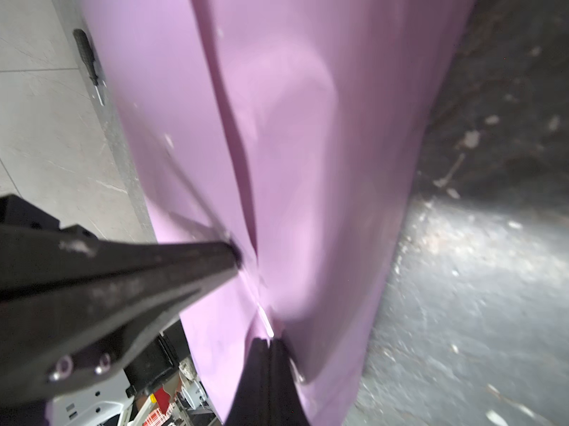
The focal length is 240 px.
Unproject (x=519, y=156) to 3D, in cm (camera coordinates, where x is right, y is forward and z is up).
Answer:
(7.8, 8.6, 1.8)

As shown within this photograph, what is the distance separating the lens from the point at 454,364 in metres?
0.130

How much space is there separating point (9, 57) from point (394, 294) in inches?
28.93

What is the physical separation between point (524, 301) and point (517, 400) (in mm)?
50

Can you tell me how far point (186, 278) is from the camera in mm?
81

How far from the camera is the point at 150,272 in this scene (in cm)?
7.7

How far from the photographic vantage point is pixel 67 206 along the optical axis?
1.718 feet

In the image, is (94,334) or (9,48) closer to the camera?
(94,334)

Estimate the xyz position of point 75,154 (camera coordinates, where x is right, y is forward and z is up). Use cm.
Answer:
(-48.5, 51.9, 12.7)

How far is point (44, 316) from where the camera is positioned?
0.196ft

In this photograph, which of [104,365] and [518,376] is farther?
[518,376]

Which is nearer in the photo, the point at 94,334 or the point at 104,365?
the point at 94,334

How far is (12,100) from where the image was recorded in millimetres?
435

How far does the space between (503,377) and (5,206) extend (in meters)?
0.230

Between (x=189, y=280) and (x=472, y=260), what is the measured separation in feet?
0.377

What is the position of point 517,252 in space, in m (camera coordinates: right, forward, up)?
(0.086, 0.096, -0.014)

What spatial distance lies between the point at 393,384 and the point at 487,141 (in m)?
0.151

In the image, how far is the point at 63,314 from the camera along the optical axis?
0.203 ft

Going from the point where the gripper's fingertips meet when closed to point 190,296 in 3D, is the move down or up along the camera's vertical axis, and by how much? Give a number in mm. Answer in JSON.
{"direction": "up", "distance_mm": 20}

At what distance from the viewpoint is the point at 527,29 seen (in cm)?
7.5

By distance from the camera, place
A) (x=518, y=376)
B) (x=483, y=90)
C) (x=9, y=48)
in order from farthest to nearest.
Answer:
(x=9, y=48) → (x=518, y=376) → (x=483, y=90)

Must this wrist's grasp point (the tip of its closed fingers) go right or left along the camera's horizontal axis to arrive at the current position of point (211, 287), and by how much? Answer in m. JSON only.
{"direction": "left", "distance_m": 0.021}

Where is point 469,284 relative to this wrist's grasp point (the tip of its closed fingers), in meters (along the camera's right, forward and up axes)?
(0.089, 0.017, 0.021)

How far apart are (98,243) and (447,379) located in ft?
0.584

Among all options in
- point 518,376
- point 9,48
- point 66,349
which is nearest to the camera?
point 66,349

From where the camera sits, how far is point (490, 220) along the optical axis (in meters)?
0.098

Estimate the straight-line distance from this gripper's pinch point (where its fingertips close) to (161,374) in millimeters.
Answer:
399
